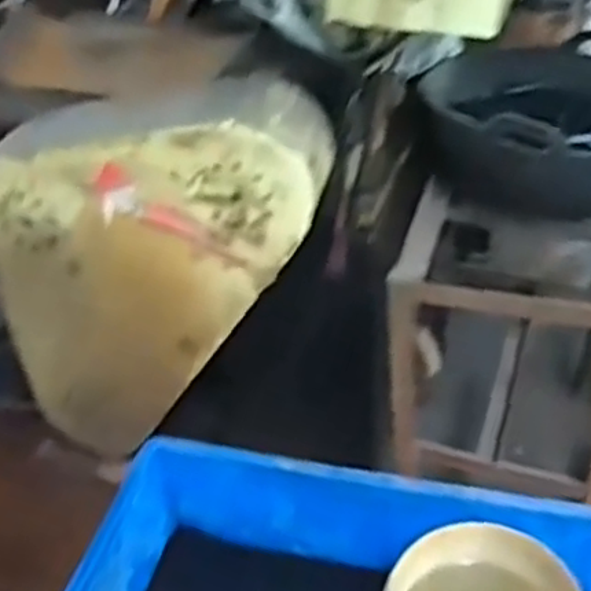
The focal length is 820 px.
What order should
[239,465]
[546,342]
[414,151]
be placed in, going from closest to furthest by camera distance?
[239,465], [414,151], [546,342]

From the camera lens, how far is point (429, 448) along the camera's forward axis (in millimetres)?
1454

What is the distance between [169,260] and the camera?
1.368 m

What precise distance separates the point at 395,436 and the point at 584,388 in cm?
62.4

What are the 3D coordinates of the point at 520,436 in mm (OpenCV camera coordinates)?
(477, 301, 1781)

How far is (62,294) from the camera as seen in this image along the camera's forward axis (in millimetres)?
1416

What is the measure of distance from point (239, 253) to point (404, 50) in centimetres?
39.5

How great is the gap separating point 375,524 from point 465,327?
1.183 m

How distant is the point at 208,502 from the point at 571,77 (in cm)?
109.9

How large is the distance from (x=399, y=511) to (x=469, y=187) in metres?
0.756

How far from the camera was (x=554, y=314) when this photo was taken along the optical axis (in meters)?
1.234

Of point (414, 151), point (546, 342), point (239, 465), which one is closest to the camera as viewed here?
point (239, 465)

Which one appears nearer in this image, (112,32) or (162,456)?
(162,456)

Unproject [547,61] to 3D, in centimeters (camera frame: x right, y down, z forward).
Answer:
(47.0, -43.8, 157.2)

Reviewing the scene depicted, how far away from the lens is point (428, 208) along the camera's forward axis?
1.417 meters

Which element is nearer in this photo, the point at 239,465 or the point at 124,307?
the point at 239,465

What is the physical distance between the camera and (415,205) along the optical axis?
1.411 m

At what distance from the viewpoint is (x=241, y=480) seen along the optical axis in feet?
2.798

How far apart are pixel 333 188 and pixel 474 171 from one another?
0.268m

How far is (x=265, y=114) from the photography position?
1134 mm

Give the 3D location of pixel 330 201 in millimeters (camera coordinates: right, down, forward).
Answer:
(54, -147, 1291)

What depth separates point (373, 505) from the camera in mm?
799
